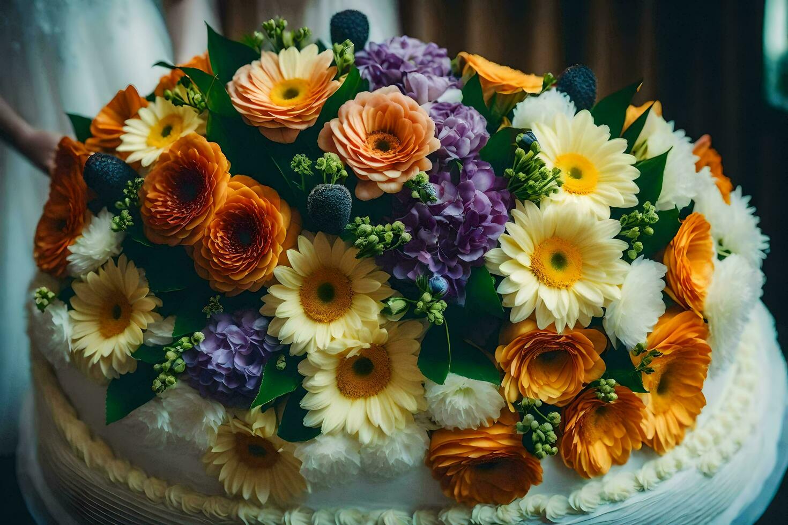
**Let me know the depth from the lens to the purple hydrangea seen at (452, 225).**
541 mm, roughly.

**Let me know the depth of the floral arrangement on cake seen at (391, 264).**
549 mm, roughly.

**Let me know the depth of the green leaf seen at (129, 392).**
580 mm, roughly.

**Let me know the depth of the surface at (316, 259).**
551 mm, roughly.

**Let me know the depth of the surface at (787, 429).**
730 mm, roughly.

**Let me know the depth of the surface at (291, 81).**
600 mm, roughly.

